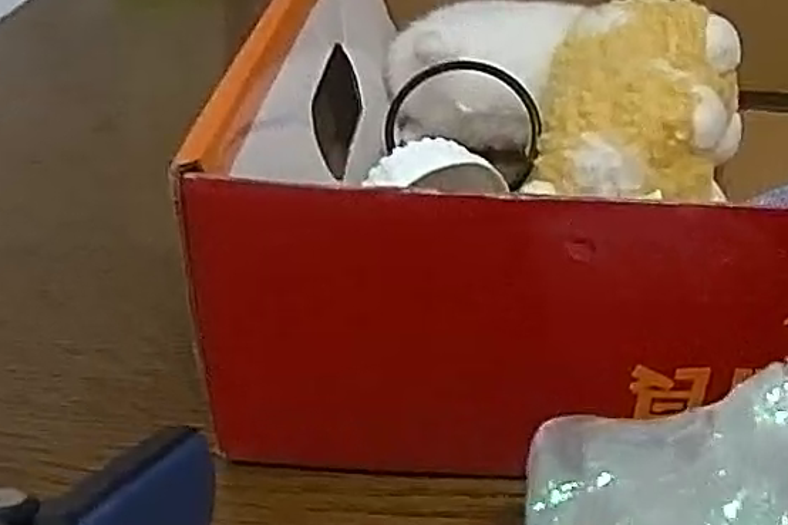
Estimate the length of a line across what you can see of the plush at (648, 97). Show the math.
True span ≈ 5.7 cm
Edges: (541, 93), (737, 102)
Span in the image = √((737 - 541)² + (102 - 93)²) = 196 px
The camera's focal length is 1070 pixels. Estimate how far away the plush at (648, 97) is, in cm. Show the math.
Distance from the camera = focal length × true span / span in the image = 1070 × 5.7 / 196 = 31.1 cm
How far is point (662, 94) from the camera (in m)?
0.292
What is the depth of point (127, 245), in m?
0.311
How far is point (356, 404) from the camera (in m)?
0.214
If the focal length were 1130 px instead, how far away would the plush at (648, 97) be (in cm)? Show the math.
Distance from the camera = focal length × true span / span in the image = 1130 × 5.7 / 196 = 32.9 cm
